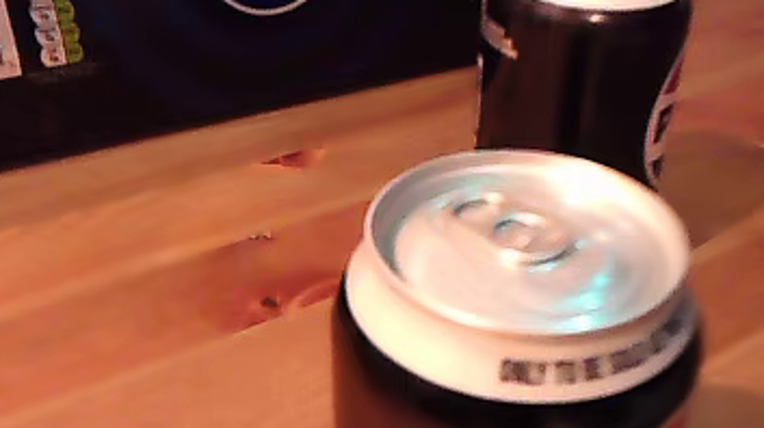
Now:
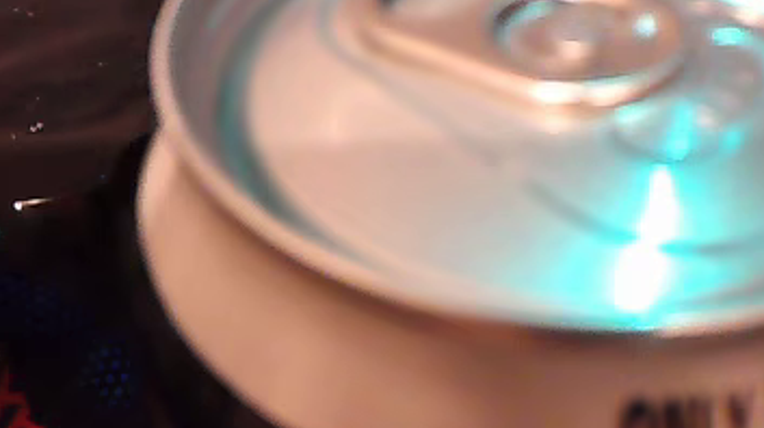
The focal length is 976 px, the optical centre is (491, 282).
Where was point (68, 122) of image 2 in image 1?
out of view
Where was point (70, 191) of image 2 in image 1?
out of view
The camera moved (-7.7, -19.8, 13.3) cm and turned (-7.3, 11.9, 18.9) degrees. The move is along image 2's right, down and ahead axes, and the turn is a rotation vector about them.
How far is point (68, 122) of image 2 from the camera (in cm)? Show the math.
Match in image 1: out of view, so can't triangulate
Depth ~ 25.5 cm
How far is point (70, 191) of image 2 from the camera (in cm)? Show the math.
Match in image 1: out of view, so can't triangulate
Depth ~ 23.8 cm
